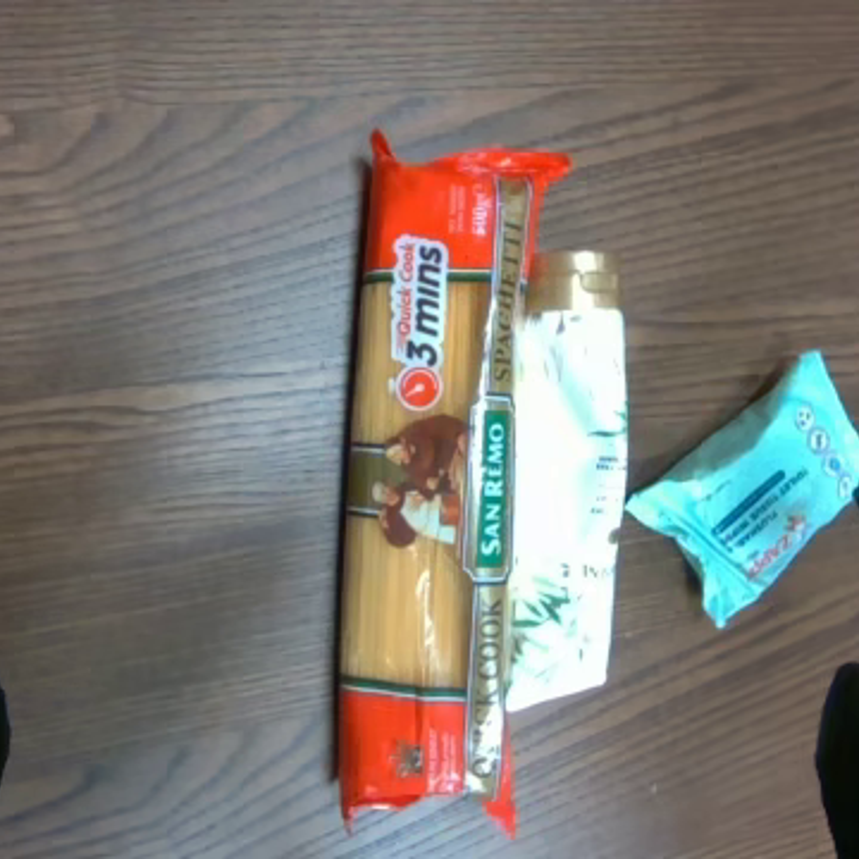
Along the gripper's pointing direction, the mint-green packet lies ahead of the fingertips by 27 centimetres.
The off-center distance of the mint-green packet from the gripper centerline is 18 centimetres right.
